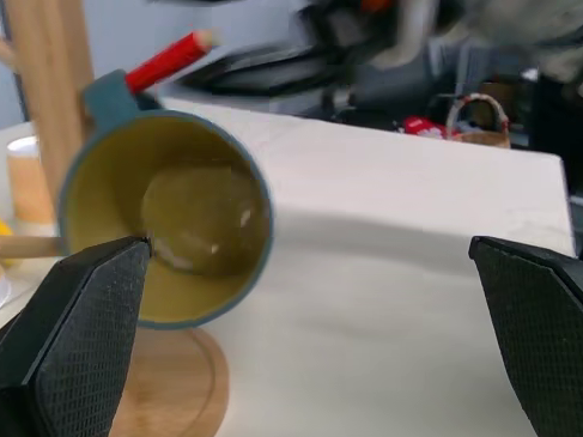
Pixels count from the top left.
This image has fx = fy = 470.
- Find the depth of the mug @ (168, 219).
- 22.7 cm
